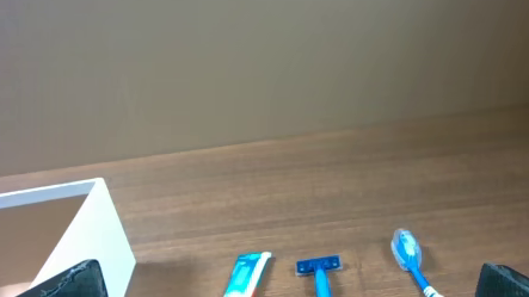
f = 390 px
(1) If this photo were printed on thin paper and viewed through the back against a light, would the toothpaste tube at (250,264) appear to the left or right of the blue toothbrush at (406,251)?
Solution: Right
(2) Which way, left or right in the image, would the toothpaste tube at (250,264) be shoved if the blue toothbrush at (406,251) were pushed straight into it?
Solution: Left
